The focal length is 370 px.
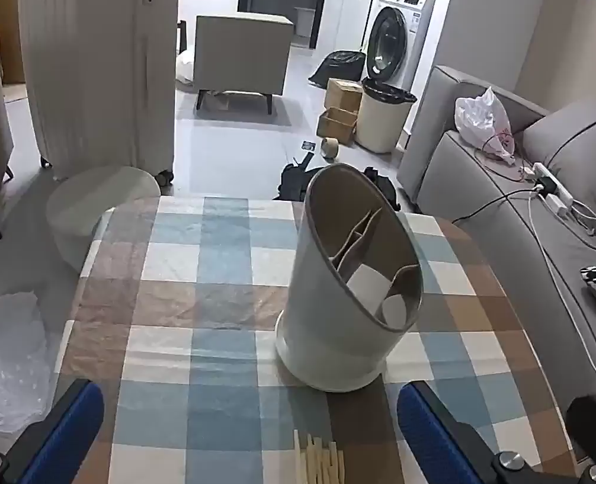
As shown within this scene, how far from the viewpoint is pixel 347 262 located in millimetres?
272

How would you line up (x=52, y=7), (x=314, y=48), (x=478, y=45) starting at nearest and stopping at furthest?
(x=52, y=7) < (x=478, y=45) < (x=314, y=48)

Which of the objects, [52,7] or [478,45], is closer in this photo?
[52,7]

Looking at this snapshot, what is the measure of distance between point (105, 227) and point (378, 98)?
1330mm

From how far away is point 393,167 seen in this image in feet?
5.075

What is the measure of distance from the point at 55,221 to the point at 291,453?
677 mm

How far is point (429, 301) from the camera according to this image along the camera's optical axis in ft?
1.486

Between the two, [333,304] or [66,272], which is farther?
[66,272]

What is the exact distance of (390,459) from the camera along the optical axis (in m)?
0.283

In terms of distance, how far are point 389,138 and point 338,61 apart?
904 mm

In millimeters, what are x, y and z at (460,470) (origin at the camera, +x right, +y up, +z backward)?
(41, -51, -68)

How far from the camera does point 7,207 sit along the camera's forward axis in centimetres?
91.2

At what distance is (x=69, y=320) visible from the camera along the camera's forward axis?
1.039 feet

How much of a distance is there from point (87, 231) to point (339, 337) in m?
0.604

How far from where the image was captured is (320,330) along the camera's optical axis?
27.3 cm

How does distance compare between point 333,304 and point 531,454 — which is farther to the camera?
point 531,454

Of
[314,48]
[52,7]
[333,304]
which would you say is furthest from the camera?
[314,48]

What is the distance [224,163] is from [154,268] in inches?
38.32

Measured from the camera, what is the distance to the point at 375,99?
1468 millimetres

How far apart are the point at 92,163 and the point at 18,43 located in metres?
1.952

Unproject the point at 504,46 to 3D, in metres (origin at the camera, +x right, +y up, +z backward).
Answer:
(1.046, 0.987, -1.410)

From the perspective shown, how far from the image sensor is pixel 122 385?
0.282 m

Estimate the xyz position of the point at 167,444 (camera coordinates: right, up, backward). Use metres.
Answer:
(-0.105, -0.165, -0.253)
